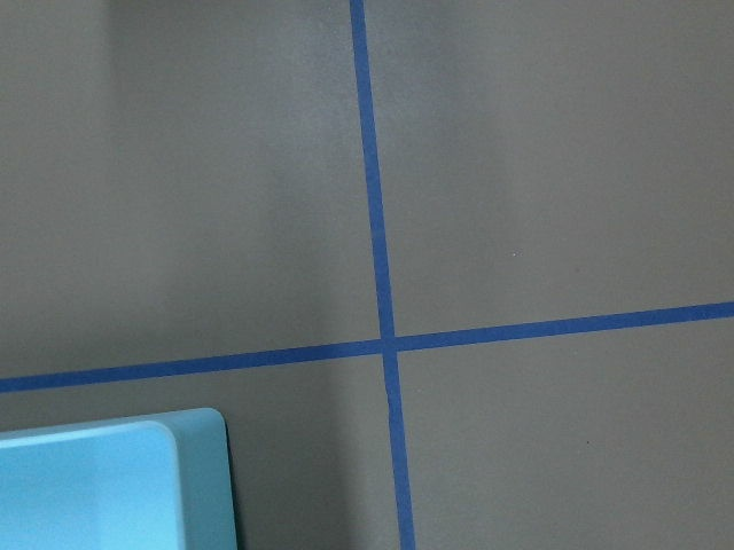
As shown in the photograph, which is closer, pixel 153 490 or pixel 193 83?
pixel 153 490

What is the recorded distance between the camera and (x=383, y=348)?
36.5cm

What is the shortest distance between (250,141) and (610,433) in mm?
321

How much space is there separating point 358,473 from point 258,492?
0.069m

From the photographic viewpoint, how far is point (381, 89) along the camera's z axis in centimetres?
37.8

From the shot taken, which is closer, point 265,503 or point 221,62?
point 265,503

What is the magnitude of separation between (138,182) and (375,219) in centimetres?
17.1

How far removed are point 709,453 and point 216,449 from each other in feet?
1.080

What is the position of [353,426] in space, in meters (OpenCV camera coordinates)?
(-0.009, 0.105, 0.362)

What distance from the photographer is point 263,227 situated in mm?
373

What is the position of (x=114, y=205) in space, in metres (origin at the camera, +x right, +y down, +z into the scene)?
(-0.180, -0.048, 0.376)

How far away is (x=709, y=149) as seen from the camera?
0.370 metres

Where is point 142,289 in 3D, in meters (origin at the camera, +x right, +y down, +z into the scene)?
(-0.158, 0.011, 0.371)

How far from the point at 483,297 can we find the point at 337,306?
0.332 feet

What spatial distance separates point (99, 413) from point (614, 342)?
1.176ft

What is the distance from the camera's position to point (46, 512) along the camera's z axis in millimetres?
359

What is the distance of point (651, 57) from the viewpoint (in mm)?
376

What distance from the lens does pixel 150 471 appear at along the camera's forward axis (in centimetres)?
35.8

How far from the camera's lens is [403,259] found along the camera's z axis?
369mm

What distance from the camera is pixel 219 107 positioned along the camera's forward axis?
380 mm
